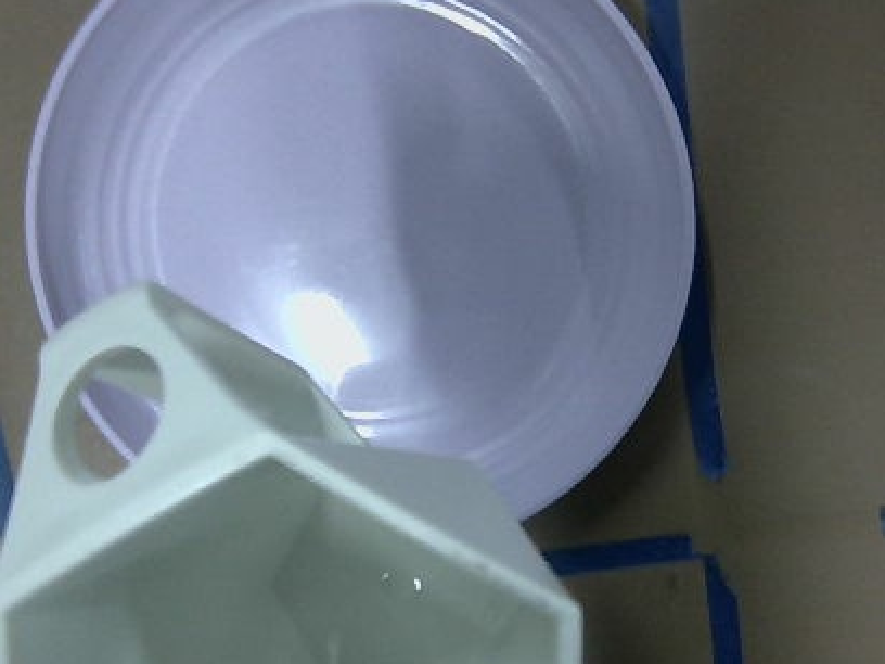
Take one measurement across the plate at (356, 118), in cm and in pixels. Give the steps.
True size ~ 19.3 cm
Edges: (72, 42), (689, 285)
Size in the image = sqrt((689 - 72)**2 + (285 - 42)**2) = 663 px
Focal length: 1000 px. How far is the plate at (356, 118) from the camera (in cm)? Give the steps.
Depth = focal length * true size / size in the image = 1000 * 19.3 / 663 = 29.1 cm
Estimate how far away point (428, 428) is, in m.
0.329
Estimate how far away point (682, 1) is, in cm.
30.6
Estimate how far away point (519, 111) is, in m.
0.306
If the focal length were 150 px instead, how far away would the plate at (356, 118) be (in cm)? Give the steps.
Depth = focal length * true size / size in the image = 150 * 19.3 / 663 = 4.4 cm
